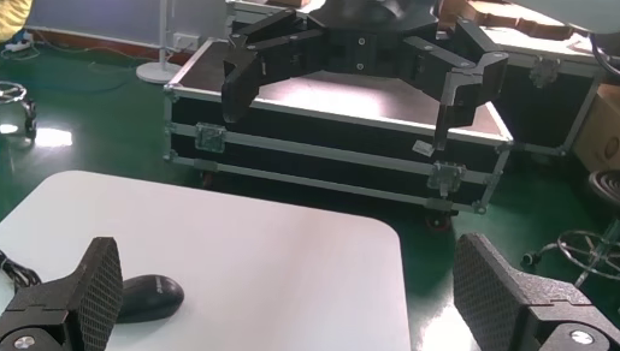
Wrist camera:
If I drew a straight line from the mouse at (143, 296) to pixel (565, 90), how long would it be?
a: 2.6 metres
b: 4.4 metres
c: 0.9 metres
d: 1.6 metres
a
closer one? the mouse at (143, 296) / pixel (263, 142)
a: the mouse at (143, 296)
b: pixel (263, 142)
a
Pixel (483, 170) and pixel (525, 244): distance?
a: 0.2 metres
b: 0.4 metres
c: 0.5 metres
c
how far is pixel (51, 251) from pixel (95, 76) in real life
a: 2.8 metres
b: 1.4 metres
a
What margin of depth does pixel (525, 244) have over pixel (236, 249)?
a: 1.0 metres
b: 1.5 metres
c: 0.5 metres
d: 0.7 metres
b
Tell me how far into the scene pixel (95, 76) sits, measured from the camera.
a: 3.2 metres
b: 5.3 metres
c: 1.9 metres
a
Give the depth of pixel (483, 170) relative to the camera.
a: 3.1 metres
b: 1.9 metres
b
